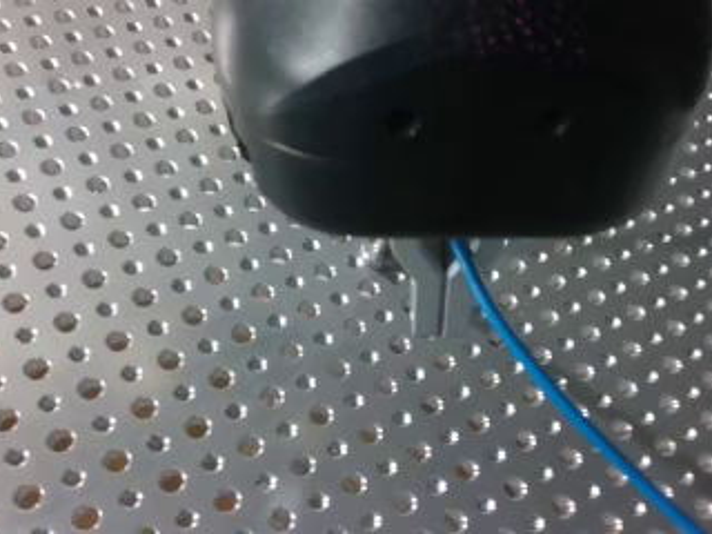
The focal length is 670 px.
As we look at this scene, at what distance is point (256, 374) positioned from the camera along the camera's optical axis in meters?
0.260

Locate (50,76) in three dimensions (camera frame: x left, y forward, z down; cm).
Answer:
(13.6, 31.2, -8.4)

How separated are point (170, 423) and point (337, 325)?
0.074 m

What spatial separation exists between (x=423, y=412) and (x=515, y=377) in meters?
0.044

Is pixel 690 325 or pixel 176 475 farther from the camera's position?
pixel 690 325

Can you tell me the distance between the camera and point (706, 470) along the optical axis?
0.901 ft

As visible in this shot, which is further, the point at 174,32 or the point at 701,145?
the point at 701,145

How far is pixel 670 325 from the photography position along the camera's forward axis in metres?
0.310

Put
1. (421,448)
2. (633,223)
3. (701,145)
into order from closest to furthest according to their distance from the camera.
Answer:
(421,448) < (633,223) < (701,145)

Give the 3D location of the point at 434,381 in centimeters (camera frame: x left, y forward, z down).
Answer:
(-3.2, 27.2, 4.7)

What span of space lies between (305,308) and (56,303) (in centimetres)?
9.3

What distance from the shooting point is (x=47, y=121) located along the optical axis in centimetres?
30.0

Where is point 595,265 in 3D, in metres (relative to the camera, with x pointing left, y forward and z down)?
(-0.115, 0.320, -0.001)

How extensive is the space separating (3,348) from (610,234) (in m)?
0.268

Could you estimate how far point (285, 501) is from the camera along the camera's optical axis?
0.238 metres

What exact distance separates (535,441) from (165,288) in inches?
6.28

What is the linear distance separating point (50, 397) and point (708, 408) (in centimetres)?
26.7

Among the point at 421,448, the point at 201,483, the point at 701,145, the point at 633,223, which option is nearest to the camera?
the point at 201,483

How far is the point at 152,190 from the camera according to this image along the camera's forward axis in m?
0.292

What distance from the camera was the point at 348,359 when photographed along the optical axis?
270mm

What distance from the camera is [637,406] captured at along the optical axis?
0.284 meters

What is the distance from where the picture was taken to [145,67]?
0.327 m

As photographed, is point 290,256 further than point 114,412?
Yes
